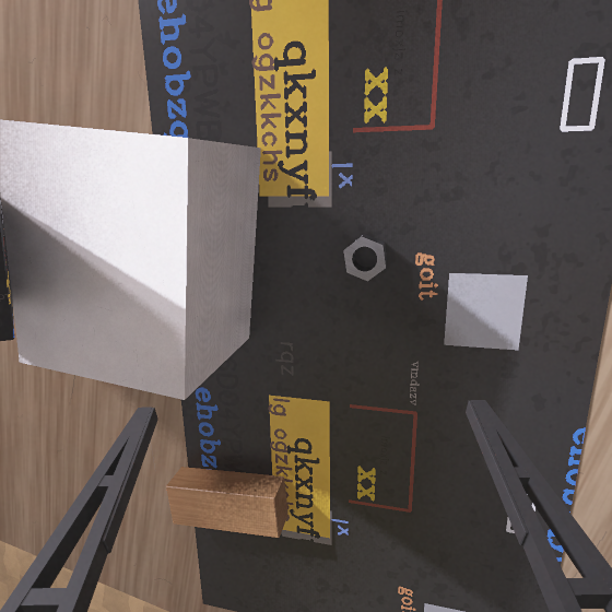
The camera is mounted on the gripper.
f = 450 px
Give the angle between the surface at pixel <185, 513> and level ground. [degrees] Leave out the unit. 0
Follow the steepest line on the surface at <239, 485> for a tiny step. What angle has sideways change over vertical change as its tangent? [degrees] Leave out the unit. 0
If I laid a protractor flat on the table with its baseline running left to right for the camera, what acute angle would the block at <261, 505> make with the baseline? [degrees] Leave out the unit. 5
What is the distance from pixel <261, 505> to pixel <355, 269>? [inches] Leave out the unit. 5.9
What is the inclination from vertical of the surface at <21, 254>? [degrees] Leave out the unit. 90
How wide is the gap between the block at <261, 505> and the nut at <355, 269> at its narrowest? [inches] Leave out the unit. 5.4
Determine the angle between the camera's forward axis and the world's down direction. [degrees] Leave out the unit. 22
